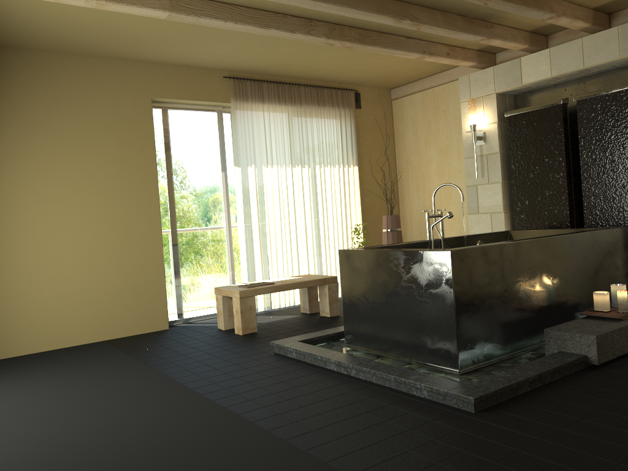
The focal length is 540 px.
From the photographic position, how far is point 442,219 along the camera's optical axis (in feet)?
14.5

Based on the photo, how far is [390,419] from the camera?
8.59ft

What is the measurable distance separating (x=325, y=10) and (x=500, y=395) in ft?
9.41

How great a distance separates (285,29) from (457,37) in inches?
62.1

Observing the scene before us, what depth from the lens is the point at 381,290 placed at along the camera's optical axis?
367cm

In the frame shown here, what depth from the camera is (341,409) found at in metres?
2.80

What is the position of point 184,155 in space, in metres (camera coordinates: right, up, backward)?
(-1.38, 0.76, -5.77)

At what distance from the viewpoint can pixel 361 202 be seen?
6.94 m

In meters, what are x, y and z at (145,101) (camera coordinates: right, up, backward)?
(-1.67, 1.24, -5.37)

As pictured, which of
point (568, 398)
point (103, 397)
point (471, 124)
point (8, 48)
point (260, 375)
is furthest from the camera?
point (471, 124)

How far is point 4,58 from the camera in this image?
4.68m

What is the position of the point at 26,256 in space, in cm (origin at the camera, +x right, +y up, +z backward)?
(-250, -25, -473)

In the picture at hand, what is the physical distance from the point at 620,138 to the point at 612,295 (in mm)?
1630

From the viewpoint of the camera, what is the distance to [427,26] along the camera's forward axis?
14.8 feet

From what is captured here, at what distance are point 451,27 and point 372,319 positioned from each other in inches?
102

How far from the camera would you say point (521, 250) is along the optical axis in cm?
354

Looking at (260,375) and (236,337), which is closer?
(260,375)

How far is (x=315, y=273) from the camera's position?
644cm

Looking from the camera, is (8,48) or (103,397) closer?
(103,397)

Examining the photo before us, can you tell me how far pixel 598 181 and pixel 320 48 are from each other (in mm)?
2853

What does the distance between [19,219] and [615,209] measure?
516 centimetres

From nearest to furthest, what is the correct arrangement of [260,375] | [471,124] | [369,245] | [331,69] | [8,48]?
[260,375] < [8,48] < [471,124] < [331,69] < [369,245]

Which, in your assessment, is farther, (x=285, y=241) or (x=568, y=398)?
(x=285, y=241)
